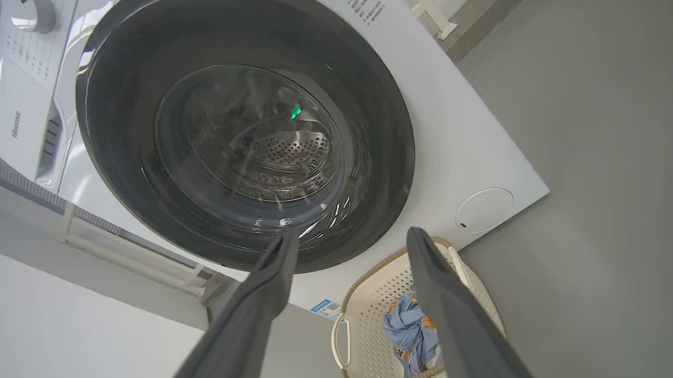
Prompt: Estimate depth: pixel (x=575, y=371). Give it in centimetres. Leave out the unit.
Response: 34.0

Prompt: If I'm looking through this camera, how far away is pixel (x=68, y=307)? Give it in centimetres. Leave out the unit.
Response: 141.0

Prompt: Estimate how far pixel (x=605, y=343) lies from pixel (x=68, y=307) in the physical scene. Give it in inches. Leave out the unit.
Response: 82.7

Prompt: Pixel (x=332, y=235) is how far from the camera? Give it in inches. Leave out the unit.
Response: 18.6

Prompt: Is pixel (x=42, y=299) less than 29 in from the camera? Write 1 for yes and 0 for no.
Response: 0

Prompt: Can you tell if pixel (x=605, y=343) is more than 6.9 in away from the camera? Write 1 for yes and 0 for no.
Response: 1

